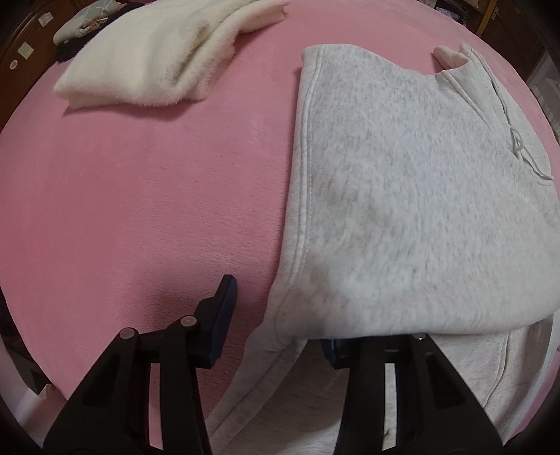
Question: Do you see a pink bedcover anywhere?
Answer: yes

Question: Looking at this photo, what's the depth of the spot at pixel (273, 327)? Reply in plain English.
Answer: From the viewpoint of this photo, the spot at pixel (273, 327) is 0.086m away.

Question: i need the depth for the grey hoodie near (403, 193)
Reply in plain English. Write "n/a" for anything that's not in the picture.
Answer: The range from the camera to the grey hoodie near (403, 193) is 0.099m.

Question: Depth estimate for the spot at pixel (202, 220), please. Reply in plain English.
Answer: In camera coordinates, the spot at pixel (202, 220) has a depth of 0.122m.

